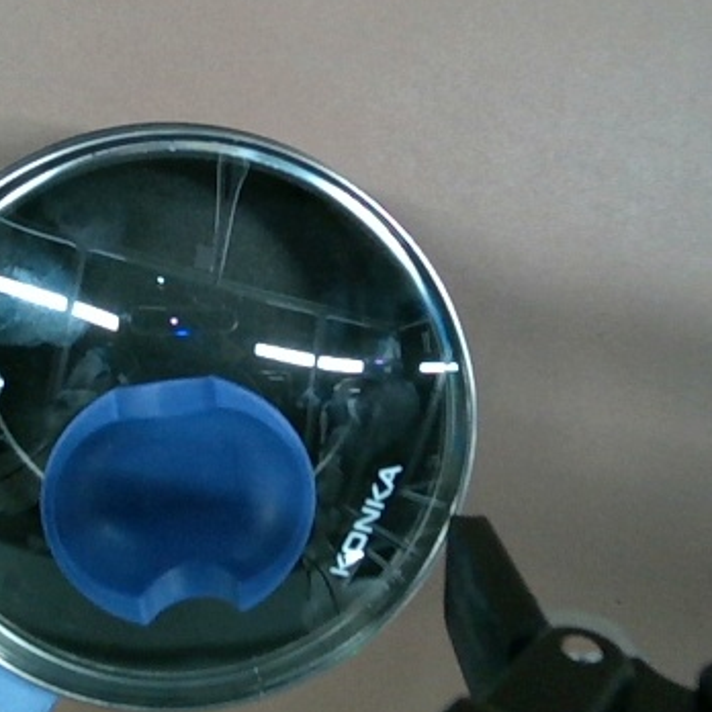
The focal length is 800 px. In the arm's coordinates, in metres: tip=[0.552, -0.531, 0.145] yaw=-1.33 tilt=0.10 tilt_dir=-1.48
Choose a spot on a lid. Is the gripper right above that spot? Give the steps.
Lid: pixel (168, 352)
Spot straight below the gripper: (211, 522)
Error right in the image ~ -0.011 m
Error up in the image ~ 0.024 m
Image right, in the arm's axes = (cos(yaw), sin(yaw)) = (cos(-1.33), sin(-1.33)) = (0.238, -0.971)
Image up, in the arm's axes = (-sin(yaw), cos(yaw)) = (0.971, 0.238)
Move = error right * image right + error up * image up = -0.011 * (0.238, -0.971) + 0.024 * (0.971, 0.238) = (0.021, 0.016) m
New position = tip + move = (0.552, -0.531) + (0.021, 0.016) = (0.573, -0.515) m
Distance to move = sqrt(0.021**2 + 0.016**2) = 0.026 m
Lined up (within 0.02 m)? 0.026 >= 0.02, so no
